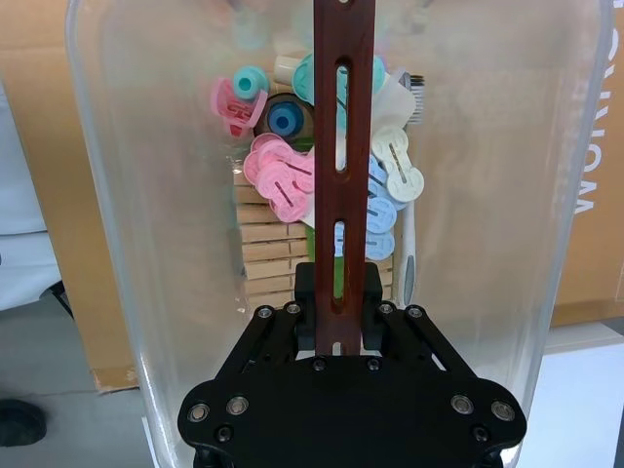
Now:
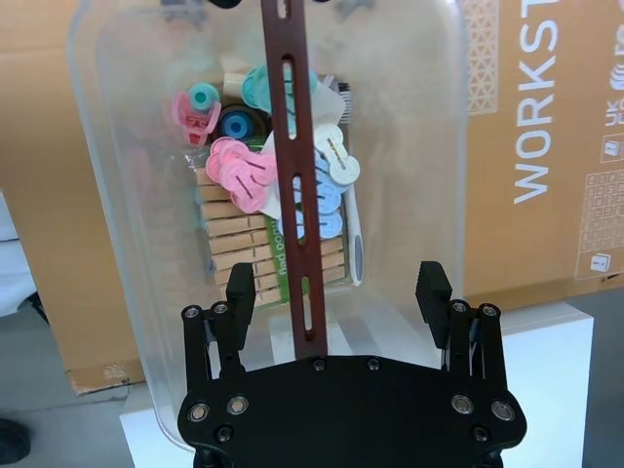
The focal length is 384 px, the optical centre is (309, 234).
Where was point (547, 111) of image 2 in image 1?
[601, 124]
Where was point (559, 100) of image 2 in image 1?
[614, 113]
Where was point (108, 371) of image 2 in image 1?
[132, 373]
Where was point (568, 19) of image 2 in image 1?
out of view
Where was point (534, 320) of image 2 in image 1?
[570, 341]
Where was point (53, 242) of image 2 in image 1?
[82, 240]
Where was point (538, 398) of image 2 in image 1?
[569, 421]
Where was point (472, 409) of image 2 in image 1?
on the gripper
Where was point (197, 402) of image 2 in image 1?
on the gripper
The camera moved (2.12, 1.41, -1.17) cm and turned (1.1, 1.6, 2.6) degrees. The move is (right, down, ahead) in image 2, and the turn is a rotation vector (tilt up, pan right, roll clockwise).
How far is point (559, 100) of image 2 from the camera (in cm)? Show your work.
Match in image 1: (614, 113)
Lens distortion: small
Without the rotation = (614, 113) rotated by (-1.1, -1.6, -2.6) degrees = (590, 110)
Disparity in x = 590 - 559 = 31 px
Pixels from centre = 590 - 309 = 281 px
Depth = (focal length * move right - pixels from centre * move ahead) / disparity = (384 * 2.12 - 281 * (-1.17)) / 31 = (814.08 - (-328.77)) / 31 = 1142.85 / 31 = 36.9 cm
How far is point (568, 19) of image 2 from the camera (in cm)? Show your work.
Match in image 1: out of view, so can't triangulate
Depth ≈ 35.5 cm
